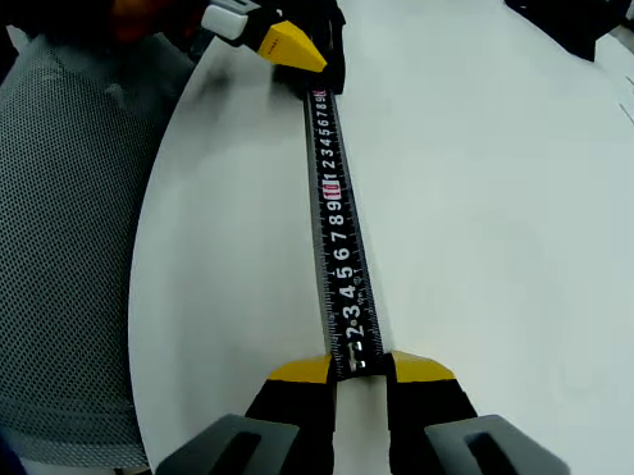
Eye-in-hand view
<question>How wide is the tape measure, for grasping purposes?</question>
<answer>24 millimeters</answer>
